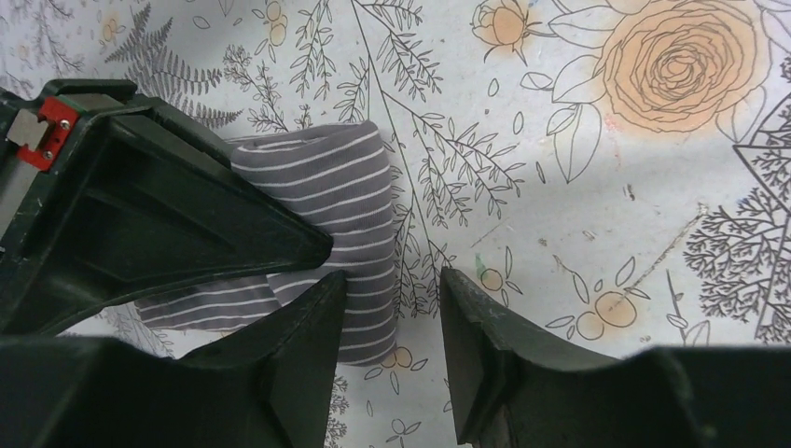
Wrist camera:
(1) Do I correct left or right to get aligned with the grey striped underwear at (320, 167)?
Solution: It's left for the grey striped underwear at (320, 167).
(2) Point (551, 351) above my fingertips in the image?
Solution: No.
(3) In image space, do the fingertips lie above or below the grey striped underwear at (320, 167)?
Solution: In the shot, the fingertips are below the grey striped underwear at (320, 167).
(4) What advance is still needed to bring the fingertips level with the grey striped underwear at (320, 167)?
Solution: Roughly 2.6 cm.
